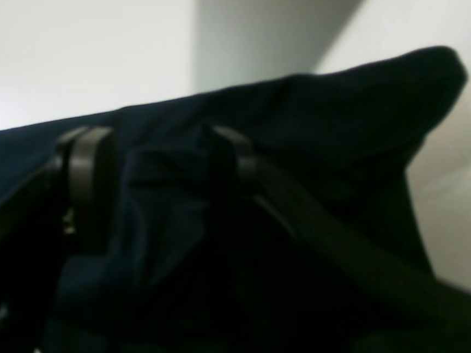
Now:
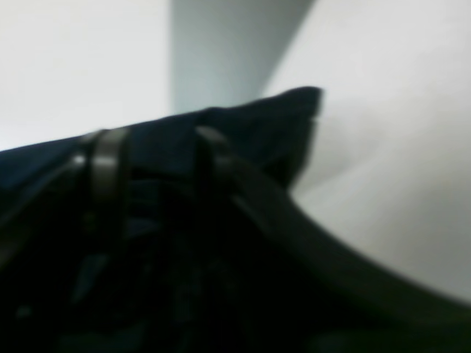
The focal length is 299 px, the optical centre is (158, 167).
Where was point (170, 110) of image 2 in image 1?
[195, 85]
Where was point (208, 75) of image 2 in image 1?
[241, 48]
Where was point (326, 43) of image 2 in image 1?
[390, 23]
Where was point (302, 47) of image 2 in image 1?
[360, 25]
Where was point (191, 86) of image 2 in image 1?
[219, 60]
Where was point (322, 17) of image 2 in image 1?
out of view
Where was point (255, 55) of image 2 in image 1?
[301, 30]
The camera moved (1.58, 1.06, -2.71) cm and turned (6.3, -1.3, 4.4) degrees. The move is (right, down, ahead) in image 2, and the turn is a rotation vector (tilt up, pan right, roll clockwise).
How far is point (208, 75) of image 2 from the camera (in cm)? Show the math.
Same point in image 1: (241, 48)
Lens distortion: small
Corrected for the turn = (241, 48) rotated by (-6.3, 1.3, -4.4) degrees = (237, 78)
Parallax in x = 237 - 208 = 29 px
Pixels from centre = 237 - 158 = 79 px
Depth = (focal length * move right - pixels from centre * move ahead) / parallax = (299 * 1.58 - 79 * (-2.71)) / 29 = (472.42 - (-214.09)) / 29 = 686.51 / 29 = 23.7 cm
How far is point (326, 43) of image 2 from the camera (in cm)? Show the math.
Same point in image 1: (390, 23)
Lens distortion: small
Corrected for the turn = (390, 23) rotated by (-6.3, 1.3, -4.4) degrees = (379, 43)
Parallax in x = 379 - 326 = 53 px
Pixels from centre = 379 - 158 = 221 px
Depth = (focal length * move right - pixels from centre * move ahead) / parallax = (299 * 1.58 - 221 * (-2.71)) / 53 = (472.42 - (-598.91)) / 53 = 1071.33 / 53 = 20.2 cm
